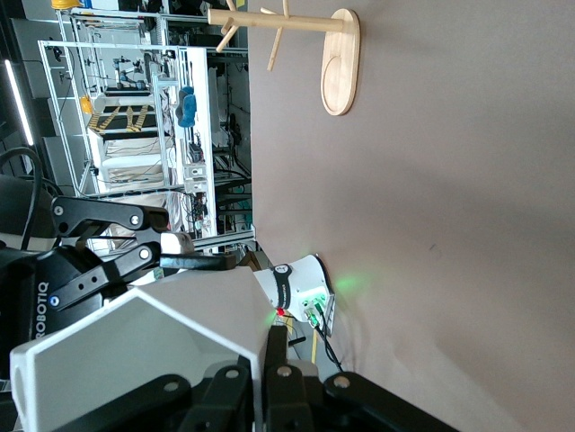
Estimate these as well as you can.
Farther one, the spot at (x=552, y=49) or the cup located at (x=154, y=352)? spot at (x=552, y=49)
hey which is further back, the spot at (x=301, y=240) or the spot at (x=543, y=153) spot at (x=301, y=240)
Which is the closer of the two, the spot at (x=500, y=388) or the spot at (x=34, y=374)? spot at (x=34, y=374)
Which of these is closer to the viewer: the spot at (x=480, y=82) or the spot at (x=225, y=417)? spot at (x=225, y=417)
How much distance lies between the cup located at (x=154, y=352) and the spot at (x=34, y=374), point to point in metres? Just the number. 0.049
